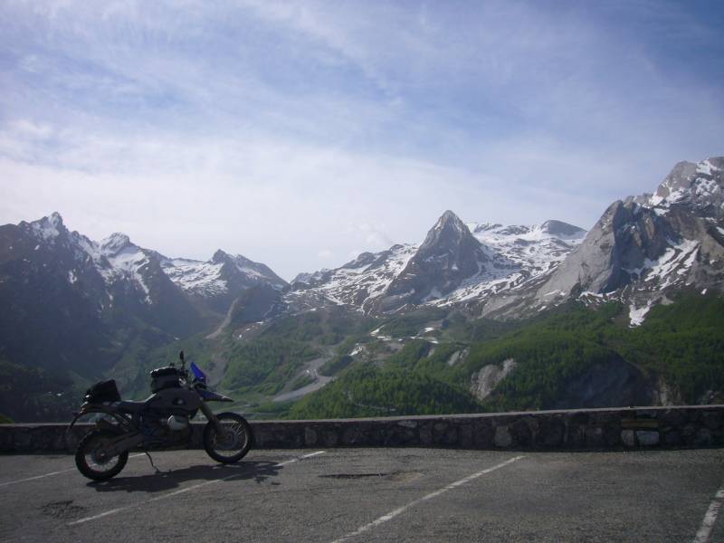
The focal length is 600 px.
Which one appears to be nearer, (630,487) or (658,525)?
(658,525)

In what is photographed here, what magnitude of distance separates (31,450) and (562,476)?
1231cm

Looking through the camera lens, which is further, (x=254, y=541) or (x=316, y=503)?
(x=316, y=503)

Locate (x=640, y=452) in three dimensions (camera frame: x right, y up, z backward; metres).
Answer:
(5.54, -3.61, -12.03)

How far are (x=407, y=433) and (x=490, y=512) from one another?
529 centimetres

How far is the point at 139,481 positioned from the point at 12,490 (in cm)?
225

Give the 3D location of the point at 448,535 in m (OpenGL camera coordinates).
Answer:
(1.05, -3.21, -7.36)

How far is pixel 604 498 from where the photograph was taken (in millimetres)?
8719

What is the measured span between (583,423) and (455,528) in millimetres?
6234

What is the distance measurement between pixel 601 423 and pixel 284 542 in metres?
7.98

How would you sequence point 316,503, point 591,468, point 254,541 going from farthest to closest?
point 591,468
point 316,503
point 254,541

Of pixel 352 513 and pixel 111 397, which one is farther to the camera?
pixel 111 397

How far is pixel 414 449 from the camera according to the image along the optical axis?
13016 millimetres

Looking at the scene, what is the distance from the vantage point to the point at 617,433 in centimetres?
1253

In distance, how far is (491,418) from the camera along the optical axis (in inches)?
517

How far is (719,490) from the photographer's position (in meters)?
8.92

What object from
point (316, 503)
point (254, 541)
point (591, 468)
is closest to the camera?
point (254, 541)

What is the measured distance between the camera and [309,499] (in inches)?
363

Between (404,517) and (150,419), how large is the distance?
5.68 meters

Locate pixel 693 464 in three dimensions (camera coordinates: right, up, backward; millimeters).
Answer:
(5873, -3421, -10695)

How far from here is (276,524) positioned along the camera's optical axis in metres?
8.02

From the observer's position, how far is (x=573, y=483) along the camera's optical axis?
31.8 feet

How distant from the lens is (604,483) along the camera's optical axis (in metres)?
9.60
